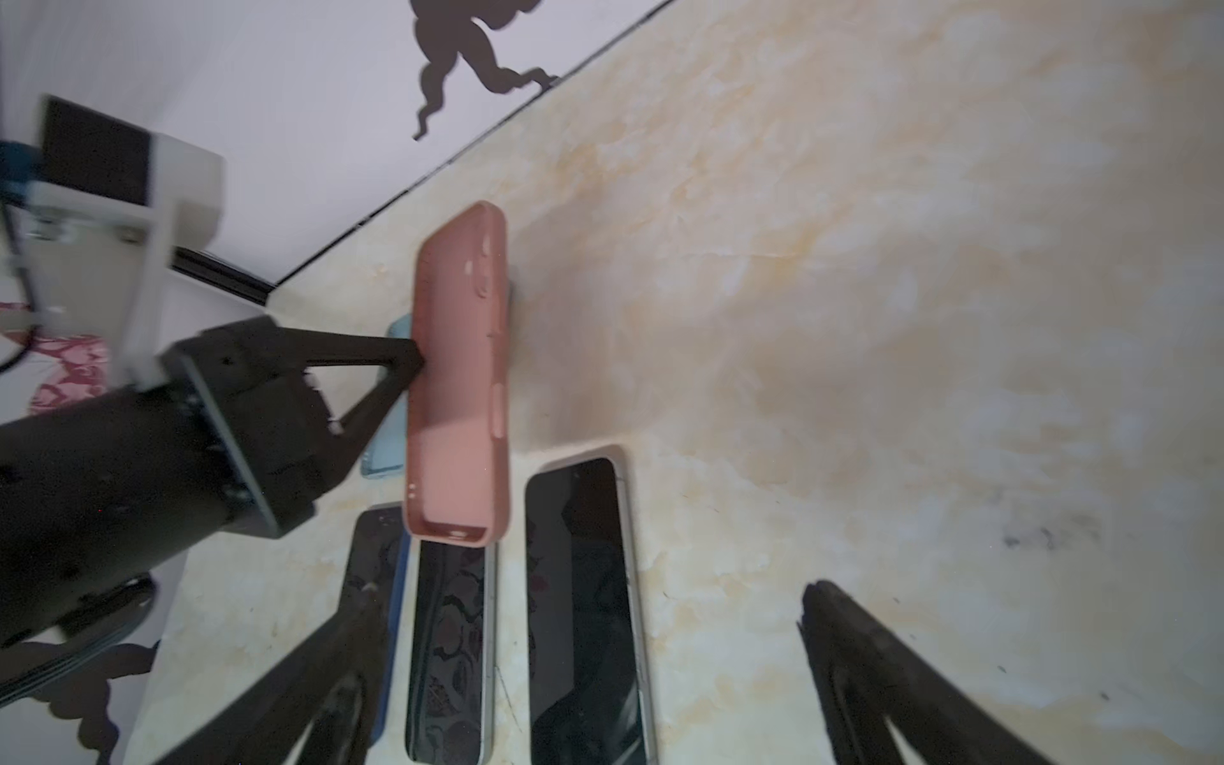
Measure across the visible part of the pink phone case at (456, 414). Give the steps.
Physical size: about 15.7 cm
Edge pixels: (456, 216), (456, 544)
Apparent size = 544 - 216 = 328 px
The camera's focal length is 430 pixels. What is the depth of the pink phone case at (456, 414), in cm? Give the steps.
Depth = focal length * physical size / apparent size = 430 * 15.7 / 328 = 20.6 cm
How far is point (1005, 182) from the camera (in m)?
0.192
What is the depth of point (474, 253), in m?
0.222
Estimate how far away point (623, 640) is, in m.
0.216
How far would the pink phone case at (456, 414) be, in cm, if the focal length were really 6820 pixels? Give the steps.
Depth = focal length * physical size / apparent size = 6820 * 15.7 / 328 = 326.4 cm
